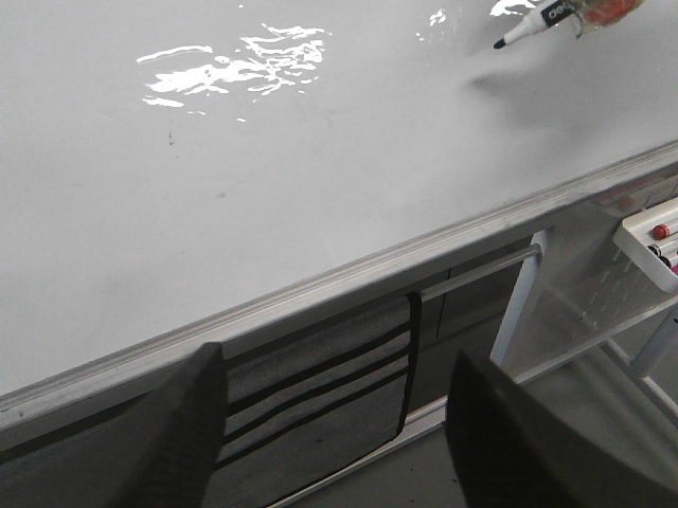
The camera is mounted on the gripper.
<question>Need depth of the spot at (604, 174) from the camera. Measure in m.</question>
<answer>0.403 meters</answer>
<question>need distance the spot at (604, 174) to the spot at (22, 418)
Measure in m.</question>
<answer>0.418 meters</answer>
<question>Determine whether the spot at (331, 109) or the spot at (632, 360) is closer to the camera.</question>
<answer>the spot at (331, 109)</answer>
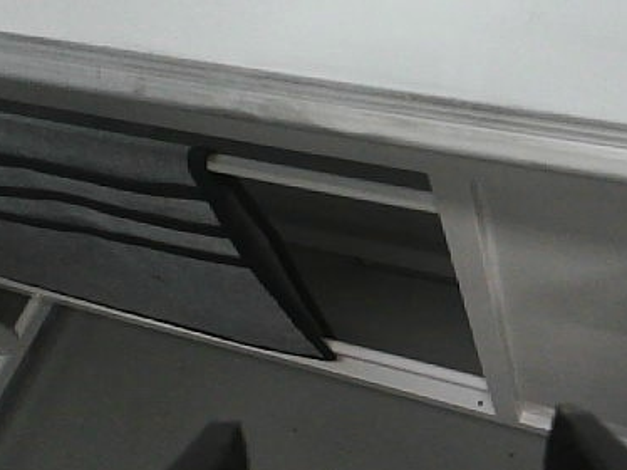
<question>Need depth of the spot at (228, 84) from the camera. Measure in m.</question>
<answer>0.318 meters</answer>
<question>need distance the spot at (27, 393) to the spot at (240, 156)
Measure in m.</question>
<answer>0.922 meters</answer>
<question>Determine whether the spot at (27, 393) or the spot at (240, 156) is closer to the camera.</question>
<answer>the spot at (240, 156)</answer>
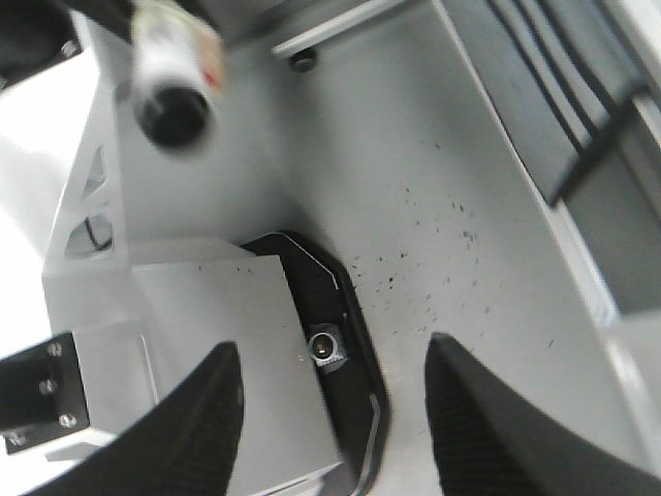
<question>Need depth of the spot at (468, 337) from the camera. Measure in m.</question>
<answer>0.980 meters</answer>
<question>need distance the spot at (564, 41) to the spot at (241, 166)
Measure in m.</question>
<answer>0.858 meters</answer>
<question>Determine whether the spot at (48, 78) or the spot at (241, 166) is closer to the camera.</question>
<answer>the spot at (48, 78)</answer>
